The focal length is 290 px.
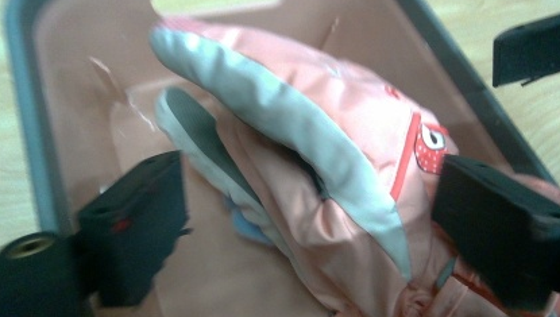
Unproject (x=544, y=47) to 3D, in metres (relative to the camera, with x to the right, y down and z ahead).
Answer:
(0.111, -0.047, 0.122)

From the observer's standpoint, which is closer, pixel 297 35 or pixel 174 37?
pixel 174 37

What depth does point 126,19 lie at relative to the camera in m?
0.152

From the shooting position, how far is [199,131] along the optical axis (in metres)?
0.127

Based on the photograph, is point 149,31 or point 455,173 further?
point 149,31

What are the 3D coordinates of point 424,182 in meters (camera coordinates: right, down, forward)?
(0.042, 0.007, 0.085)

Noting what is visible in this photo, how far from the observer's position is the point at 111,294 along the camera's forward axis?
61mm

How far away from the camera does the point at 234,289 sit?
16.4cm

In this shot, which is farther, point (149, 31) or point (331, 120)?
point (149, 31)

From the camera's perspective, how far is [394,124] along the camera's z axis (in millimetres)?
83

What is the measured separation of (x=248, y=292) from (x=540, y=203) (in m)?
0.142

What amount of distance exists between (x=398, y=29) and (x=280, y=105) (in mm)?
141

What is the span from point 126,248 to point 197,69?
0.166 ft

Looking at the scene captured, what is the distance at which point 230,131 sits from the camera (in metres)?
0.107

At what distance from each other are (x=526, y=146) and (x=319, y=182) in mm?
117

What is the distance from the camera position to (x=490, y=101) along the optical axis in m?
0.145

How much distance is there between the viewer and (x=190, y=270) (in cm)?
16.2
